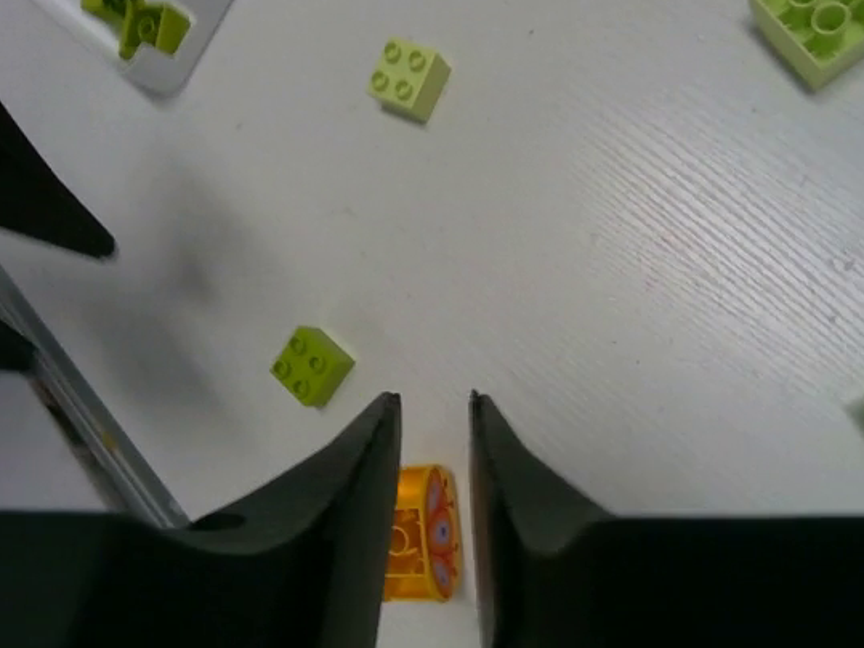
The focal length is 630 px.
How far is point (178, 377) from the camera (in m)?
0.394
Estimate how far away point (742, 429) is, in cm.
27.1
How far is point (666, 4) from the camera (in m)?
0.296
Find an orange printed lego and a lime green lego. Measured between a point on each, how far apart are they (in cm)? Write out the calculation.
Orange printed lego: pixel (423, 562), depth ≈ 27.9 cm
Lime green lego: pixel (823, 20), depth ≈ 25.7 cm
Gap across the image ≈ 28.5 cm
Depth gap = 27.9 - 25.7 = 2.2 cm
Total distance = sqrt(gap across the image^2 + depth gap^2) = sqrt(28.5^2 + 2.2^2) = 28.6 cm
